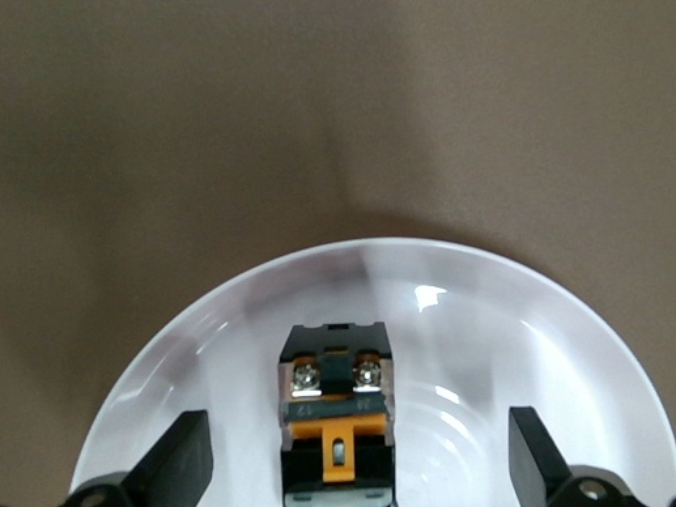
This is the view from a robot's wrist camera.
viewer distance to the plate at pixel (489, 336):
15.8 centimetres
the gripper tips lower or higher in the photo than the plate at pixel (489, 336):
lower
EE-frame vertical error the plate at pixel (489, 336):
up by 2.8 centimetres
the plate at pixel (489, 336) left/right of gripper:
right
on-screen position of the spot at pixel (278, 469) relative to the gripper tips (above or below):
below
